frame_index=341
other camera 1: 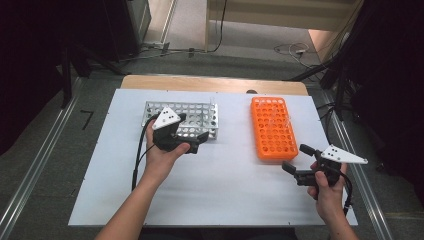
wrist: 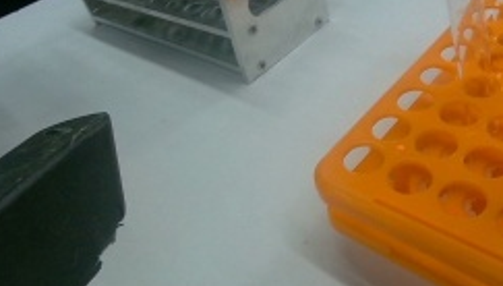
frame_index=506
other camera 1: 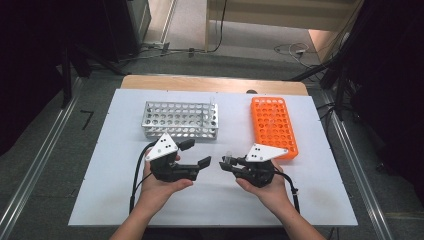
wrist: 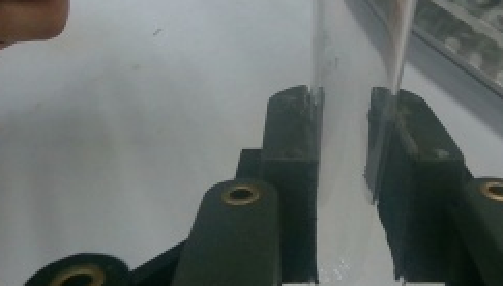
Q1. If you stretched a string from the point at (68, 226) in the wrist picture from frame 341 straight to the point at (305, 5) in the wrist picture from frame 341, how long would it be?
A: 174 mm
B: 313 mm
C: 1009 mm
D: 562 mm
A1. B: 313 mm

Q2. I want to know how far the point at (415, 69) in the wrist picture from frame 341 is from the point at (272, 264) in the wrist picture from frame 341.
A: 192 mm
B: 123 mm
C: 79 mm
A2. B: 123 mm

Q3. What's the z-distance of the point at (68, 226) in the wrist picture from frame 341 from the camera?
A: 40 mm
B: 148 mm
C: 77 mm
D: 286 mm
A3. C: 77 mm

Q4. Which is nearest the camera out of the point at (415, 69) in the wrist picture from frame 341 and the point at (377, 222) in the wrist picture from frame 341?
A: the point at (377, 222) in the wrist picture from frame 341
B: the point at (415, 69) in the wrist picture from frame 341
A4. A: the point at (377, 222) in the wrist picture from frame 341

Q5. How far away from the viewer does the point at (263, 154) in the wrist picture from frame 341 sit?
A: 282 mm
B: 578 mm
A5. A: 282 mm

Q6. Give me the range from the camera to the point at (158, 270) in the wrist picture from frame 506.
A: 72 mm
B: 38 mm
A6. A: 72 mm

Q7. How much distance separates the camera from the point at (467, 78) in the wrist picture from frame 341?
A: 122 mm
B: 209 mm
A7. B: 209 mm

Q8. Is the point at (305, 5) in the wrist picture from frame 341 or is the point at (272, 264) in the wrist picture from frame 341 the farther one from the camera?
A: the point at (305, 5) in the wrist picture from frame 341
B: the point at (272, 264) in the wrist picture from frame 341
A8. A: the point at (305, 5) in the wrist picture from frame 341

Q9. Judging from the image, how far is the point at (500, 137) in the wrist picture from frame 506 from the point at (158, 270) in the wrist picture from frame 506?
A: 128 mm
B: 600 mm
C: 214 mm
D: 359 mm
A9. C: 214 mm

